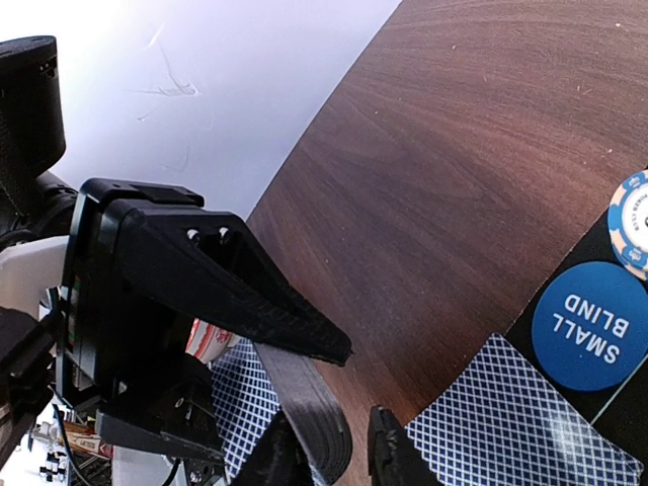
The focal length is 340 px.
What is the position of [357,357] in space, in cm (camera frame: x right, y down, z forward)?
(1.6, 6.6, 18.7)

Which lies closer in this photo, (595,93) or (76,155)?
(595,93)

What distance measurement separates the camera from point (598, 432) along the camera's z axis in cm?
8.0

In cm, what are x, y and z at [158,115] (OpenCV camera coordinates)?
(-21.4, -15.6, 37.5)

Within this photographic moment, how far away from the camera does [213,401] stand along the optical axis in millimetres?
132

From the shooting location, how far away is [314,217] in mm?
286

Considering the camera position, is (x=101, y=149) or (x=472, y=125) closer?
(x=472, y=125)

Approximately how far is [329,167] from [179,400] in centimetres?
22.4

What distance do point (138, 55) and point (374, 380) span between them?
0.418 meters

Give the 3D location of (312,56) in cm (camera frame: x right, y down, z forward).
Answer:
(-2.1, -23.2, 39.0)

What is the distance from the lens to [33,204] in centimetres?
11.4

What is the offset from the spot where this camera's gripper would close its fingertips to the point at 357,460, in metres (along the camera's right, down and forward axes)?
(0.014, 0.061, 0.064)

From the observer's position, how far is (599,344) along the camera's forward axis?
0.298ft

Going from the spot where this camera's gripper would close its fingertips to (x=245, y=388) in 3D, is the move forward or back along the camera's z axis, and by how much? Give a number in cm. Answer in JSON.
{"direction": "forward", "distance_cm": 2.4}

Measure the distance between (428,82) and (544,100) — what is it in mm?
104

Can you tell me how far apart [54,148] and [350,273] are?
7.36 inches

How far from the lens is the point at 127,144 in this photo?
1.241 ft

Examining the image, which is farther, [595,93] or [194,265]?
[595,93]

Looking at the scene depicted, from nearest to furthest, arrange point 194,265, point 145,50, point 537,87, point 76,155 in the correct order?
point 194,265, point 537,87, point 145,50, point 76,155

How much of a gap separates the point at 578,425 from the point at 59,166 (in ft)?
1.805

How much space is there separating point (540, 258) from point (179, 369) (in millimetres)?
171

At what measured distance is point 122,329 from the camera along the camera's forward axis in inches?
4.27

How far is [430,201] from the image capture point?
192mm

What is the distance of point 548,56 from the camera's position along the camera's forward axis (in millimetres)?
155

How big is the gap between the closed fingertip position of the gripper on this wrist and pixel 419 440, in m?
0.061

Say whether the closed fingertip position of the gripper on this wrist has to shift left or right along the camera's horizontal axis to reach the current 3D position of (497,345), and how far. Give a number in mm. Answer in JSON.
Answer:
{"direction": "right", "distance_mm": 66}

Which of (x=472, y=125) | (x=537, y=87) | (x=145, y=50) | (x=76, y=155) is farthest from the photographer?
(x=76, y=155)
